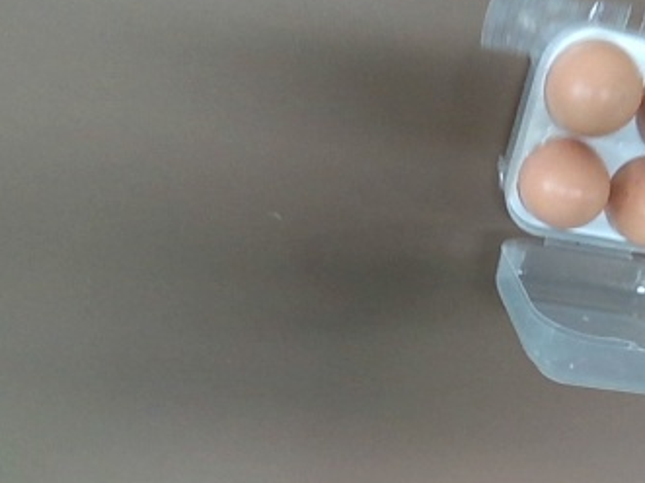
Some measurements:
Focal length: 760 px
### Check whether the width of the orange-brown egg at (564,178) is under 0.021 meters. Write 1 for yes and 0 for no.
0

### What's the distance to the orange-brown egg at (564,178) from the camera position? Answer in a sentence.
Looking through the camera, the orange-brown egg at (564,178) is about 35.2 centimeters away.

